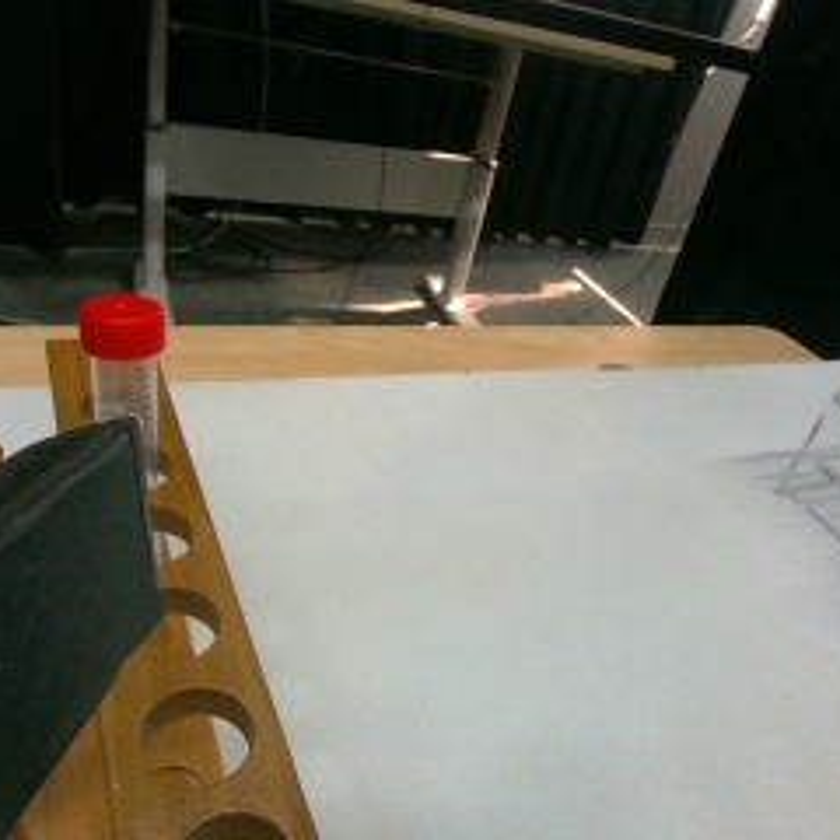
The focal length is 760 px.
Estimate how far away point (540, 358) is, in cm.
57.1
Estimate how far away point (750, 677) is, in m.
0.322
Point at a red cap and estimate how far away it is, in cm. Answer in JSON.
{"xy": [124, 320], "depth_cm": 19.0}
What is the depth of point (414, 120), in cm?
211.6
